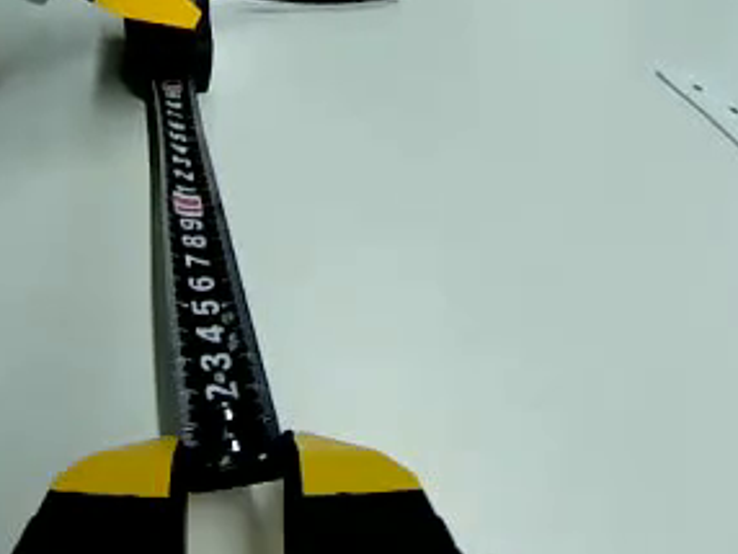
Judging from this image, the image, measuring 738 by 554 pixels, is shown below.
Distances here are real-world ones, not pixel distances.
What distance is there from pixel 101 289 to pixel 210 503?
0.278 ft

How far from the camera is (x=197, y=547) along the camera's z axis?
0.124 m

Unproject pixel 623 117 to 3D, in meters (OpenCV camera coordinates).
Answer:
(0.158, -0.087, 0.296)

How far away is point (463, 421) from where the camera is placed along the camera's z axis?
0.525 ft

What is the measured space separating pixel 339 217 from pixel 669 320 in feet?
0.462

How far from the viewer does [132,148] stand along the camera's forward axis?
223 mm

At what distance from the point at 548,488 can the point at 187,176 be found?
165 millimetres

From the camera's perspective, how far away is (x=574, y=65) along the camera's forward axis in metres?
0.335

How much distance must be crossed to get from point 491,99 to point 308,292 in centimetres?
17.0

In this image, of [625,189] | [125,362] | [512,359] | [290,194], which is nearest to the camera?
[125,362]

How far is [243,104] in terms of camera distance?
25.6 centimetres

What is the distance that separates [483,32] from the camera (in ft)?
1.160

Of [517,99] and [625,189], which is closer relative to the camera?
[625,189]

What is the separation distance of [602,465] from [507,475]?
33mm

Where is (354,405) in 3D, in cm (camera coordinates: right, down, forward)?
(-0.3, 3.8, 15.9)

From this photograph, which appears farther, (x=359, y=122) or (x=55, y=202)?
(x=359, y=122)

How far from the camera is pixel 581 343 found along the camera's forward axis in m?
0.184

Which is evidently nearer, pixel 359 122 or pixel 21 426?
pixel 21 426

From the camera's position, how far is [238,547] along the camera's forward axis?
0.126m

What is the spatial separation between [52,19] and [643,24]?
1.675 feet

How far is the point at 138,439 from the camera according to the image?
14.0 cm

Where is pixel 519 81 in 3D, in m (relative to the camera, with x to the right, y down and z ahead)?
(0.096, -0.113, 0.308)

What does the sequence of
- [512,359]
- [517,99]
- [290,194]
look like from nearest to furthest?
1. [512,359]
2. [290,194]
3. [517,99]
